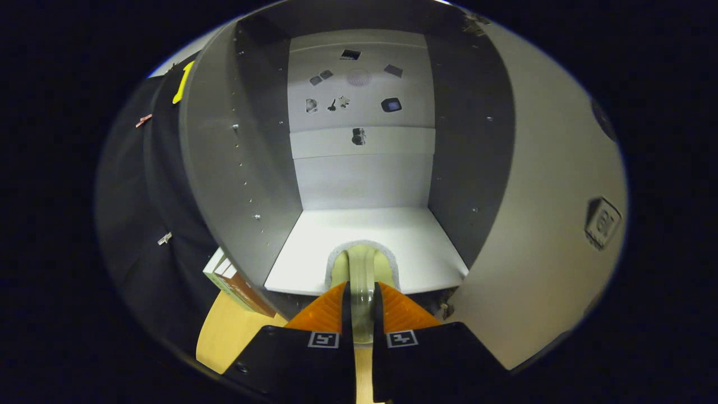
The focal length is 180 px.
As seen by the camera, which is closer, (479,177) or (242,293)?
(479,177)

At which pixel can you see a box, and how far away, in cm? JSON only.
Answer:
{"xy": [233, 280], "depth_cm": 31.2}

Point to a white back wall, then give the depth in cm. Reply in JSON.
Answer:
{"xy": [362, 174], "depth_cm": 44.2}

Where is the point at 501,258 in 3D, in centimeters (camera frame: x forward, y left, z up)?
(17.7, -17.3, -7.1)

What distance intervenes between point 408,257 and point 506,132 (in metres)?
0.277

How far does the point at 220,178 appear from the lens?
0.571 ft

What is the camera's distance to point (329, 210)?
48.0 centimetres

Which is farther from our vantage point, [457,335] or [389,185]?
[389,185]

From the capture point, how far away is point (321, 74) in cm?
30.5

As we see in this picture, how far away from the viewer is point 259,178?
268mm

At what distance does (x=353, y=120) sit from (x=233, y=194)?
0.310m

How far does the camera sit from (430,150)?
406 millimetres

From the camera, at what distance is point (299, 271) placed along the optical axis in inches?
11.03

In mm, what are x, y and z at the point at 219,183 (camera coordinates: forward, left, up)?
(172, 177, 37)

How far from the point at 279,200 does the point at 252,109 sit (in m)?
0.208

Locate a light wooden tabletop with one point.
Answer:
[224, 331]

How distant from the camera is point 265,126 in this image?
0.887 ft

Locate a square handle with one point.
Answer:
(602, 222)

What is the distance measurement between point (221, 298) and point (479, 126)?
89.5 centimetres

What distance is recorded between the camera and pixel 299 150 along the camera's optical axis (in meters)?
0.403

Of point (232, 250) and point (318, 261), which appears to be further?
point (318, 261)

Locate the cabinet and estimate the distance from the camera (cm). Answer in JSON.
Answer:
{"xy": [241, 168], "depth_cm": 21.7}
